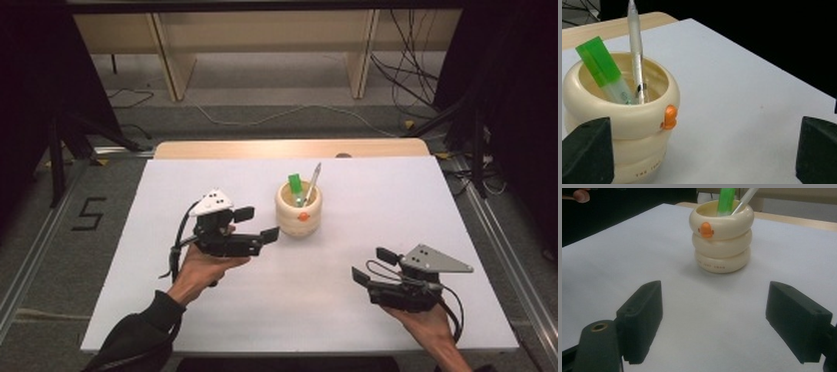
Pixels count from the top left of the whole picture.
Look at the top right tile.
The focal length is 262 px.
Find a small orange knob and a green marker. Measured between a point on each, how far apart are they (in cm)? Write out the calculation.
Small orange knob: at (668, 114), depth: about 21.4 cm
Green marker: at (604, 67), depth: about 22.8 cm
Difference in the image plane: about 7.0 cm
Depth difference = 22.8 - 21.4 = 1.4 cm
Total distance = sqrt(difference in the image plane^2 + depth difference^2) = sqrt(7.0^2 + 1.4^2) = 7.1 cm
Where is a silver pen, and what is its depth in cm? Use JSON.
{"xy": [636, 44], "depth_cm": 24.6}
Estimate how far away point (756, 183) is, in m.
0.300
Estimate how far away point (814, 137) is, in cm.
8.8
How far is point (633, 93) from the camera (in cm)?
25.2
